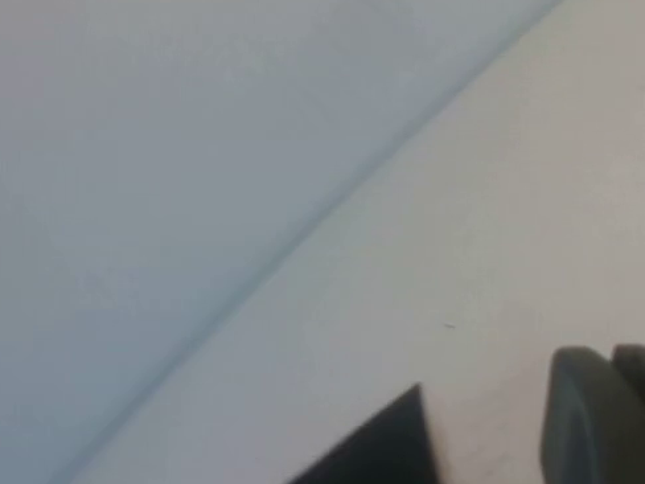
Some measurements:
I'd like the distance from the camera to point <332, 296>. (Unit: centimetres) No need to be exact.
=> 69 cm
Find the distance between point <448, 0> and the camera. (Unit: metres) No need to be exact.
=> 0.74 m
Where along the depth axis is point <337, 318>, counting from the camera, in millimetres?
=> 651 mm
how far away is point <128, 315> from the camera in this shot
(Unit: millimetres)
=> 840 mm
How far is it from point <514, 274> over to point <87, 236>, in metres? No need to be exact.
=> 0.45 m
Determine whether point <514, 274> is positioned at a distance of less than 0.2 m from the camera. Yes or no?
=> no
